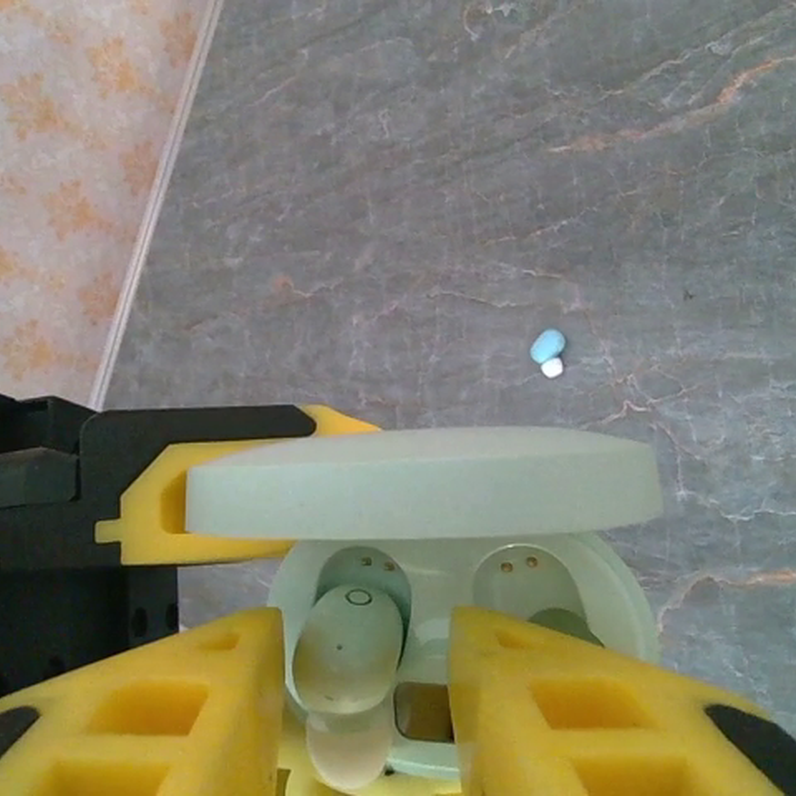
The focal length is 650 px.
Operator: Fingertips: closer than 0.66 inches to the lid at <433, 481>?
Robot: no
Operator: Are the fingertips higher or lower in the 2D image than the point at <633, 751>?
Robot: higher
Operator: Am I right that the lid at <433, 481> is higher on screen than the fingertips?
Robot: yes
